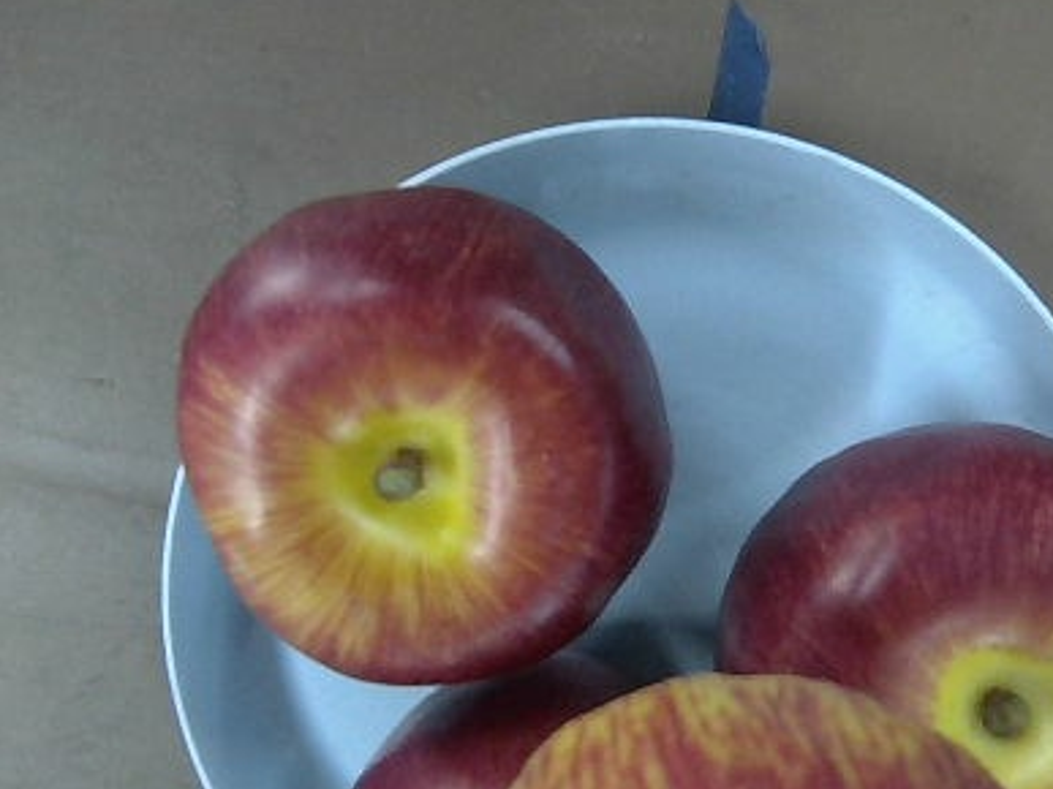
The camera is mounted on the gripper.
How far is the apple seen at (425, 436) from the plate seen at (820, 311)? Best guess: 88 mm.
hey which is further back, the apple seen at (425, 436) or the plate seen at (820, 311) I think the plate.
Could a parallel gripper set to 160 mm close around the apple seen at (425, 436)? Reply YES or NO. YES
